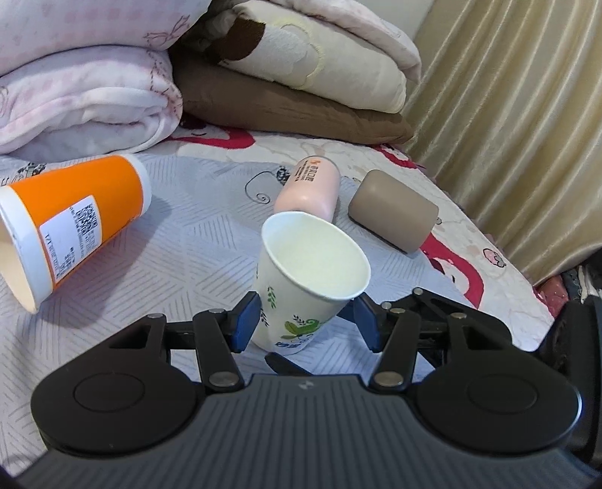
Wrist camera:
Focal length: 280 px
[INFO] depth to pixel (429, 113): 1.083m
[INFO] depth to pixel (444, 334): 0.088m
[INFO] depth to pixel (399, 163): 0.727m
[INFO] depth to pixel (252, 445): 0.041m
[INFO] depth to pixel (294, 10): 0.400m
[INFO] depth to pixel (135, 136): 0.288m
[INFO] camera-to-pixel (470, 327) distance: 0.083m
